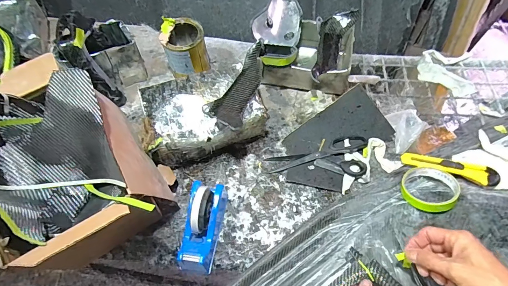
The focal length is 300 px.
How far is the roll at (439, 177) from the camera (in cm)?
49.2
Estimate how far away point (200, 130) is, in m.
0.620
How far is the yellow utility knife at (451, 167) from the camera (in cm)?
51.9
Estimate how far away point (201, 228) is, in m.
0.535
